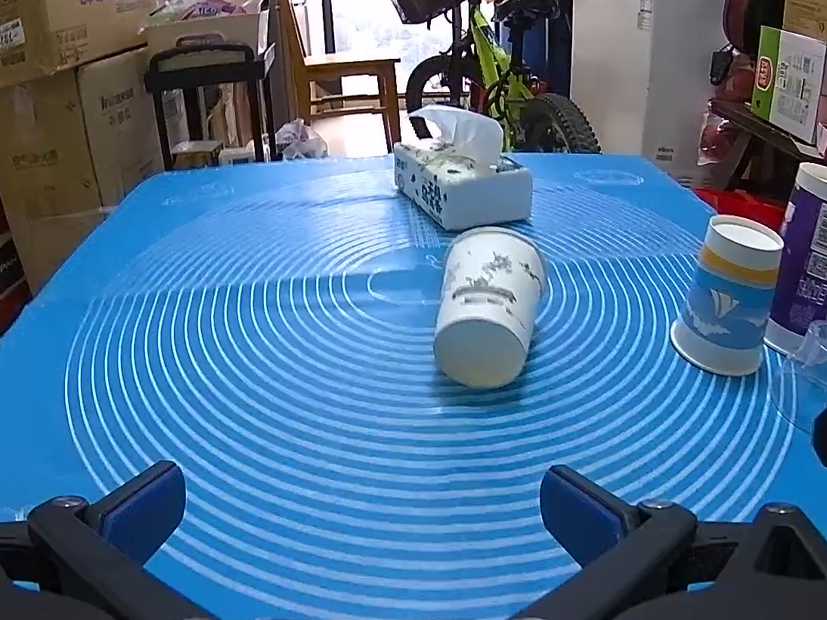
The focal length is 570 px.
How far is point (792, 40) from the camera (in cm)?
71.5
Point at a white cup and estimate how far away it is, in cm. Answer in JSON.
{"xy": [488, 317], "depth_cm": 26.7}
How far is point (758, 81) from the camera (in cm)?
85.9
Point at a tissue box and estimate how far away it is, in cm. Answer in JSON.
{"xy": [464, 190], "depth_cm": 44.2}
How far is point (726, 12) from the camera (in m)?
0.941
